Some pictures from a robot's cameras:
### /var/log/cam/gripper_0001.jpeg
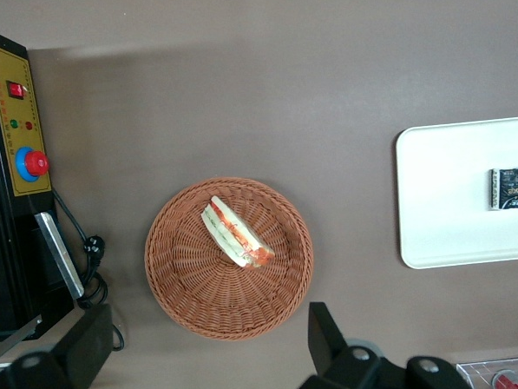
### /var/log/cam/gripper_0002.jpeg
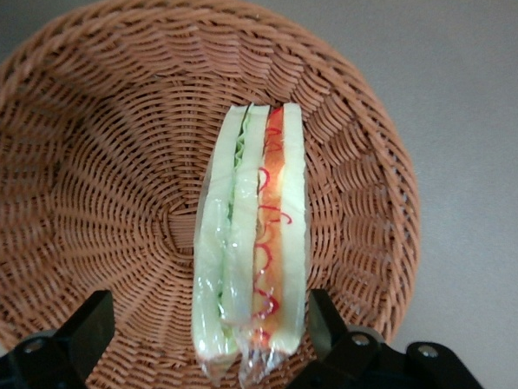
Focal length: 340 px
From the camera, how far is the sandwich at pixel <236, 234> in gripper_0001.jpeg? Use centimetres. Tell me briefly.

Roughly 53.2 centimetres.

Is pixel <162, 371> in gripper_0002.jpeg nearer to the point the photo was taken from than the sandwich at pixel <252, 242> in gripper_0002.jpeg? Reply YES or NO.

NO

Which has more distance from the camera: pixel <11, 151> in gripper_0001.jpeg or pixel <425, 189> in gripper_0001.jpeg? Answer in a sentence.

That would be pixel <425, 189> in gripper_0001.jpeg.

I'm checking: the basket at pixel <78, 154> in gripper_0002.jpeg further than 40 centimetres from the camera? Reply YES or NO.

NO

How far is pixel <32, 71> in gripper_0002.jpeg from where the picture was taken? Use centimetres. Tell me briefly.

19.2 centimetres.

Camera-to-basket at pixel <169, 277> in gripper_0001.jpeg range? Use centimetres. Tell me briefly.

About 61.5 centimetres.

